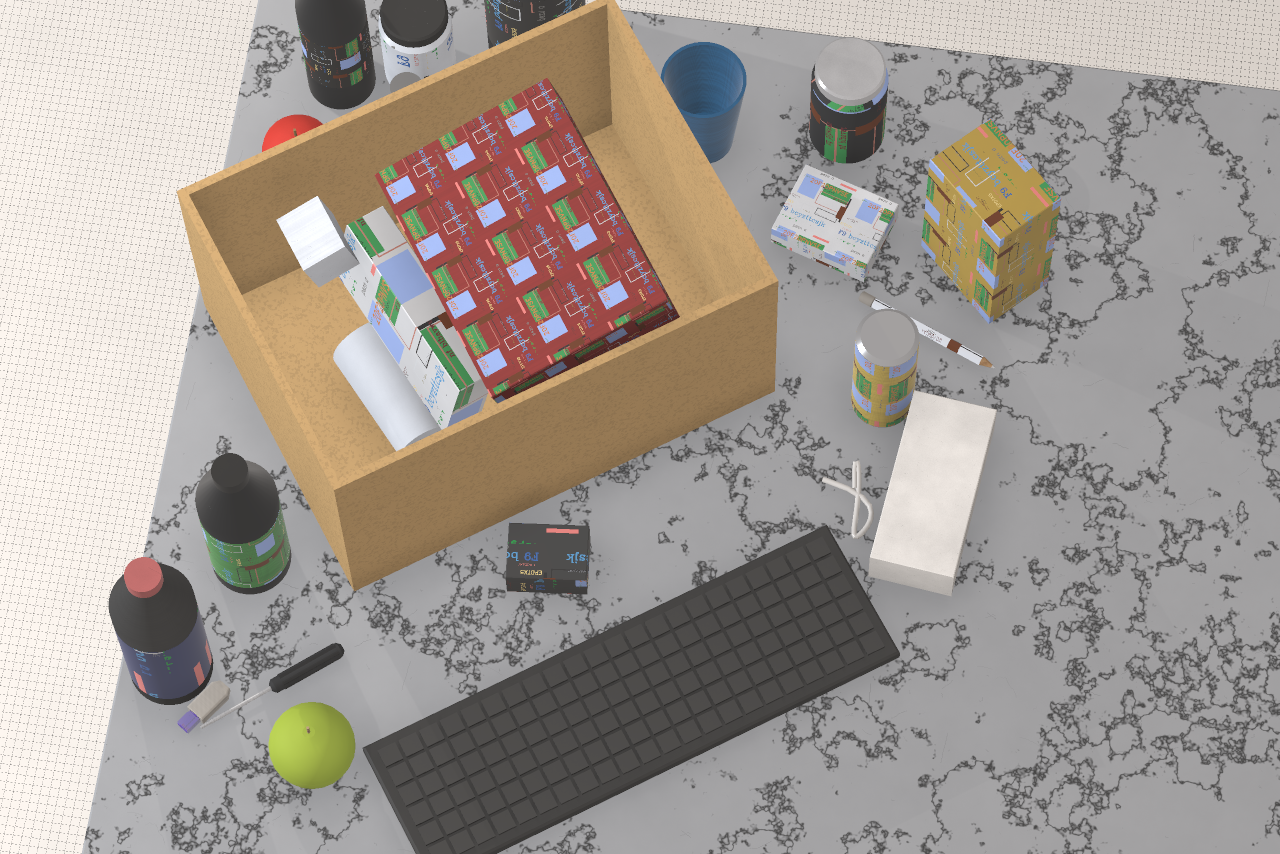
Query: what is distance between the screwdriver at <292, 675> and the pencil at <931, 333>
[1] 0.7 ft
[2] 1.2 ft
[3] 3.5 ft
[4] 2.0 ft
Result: 4
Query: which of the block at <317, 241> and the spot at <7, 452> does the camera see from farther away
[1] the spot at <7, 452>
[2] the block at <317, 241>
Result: 1
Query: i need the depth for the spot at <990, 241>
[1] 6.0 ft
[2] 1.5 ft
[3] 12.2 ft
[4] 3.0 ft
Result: 3
